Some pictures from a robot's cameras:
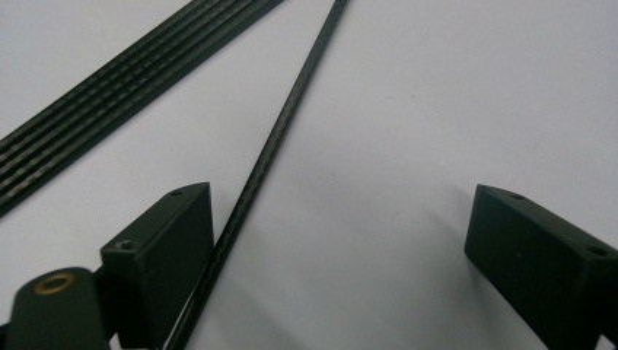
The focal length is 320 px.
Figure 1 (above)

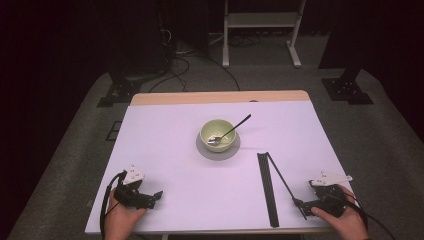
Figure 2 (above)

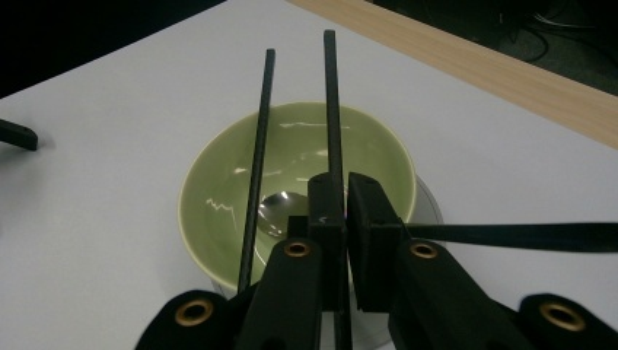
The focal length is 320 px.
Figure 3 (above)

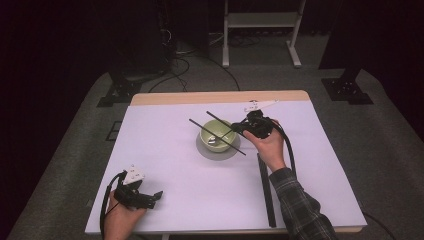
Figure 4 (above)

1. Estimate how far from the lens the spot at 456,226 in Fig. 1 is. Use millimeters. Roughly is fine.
109 millimetres
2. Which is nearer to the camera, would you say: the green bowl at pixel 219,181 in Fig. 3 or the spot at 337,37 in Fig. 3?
the green bowl at pixel 219,181 in Fig. 3
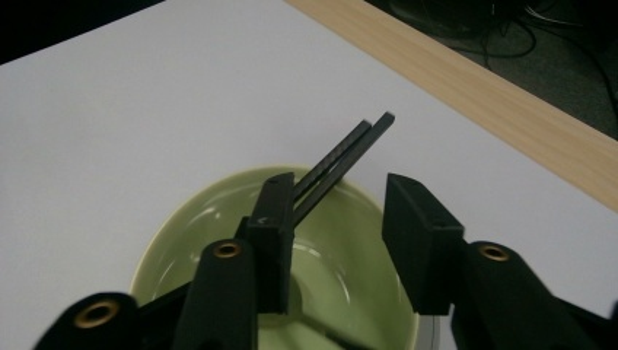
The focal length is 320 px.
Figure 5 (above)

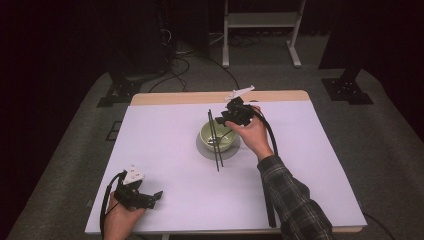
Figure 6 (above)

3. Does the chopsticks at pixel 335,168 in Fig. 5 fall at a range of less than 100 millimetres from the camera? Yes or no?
no
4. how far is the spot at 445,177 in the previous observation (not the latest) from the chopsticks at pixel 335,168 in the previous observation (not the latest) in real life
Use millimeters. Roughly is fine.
124 millimetres
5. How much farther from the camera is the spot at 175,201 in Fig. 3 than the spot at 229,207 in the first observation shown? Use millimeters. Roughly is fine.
141 millimetres
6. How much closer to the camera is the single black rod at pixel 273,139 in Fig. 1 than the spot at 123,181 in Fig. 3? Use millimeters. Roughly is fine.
149 millimetres
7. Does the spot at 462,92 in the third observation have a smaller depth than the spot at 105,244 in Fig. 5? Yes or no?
no
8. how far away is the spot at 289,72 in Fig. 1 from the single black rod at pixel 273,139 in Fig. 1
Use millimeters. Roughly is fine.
34 millimetres
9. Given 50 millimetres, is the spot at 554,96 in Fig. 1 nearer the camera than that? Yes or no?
no
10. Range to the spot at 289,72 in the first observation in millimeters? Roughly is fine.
135 millimetres
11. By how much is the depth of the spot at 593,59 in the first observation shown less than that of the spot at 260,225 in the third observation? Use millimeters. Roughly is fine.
67 millimetres
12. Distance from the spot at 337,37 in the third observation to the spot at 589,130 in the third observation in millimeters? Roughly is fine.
264 millimetres
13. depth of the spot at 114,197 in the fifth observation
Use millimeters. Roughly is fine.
239 millimetres
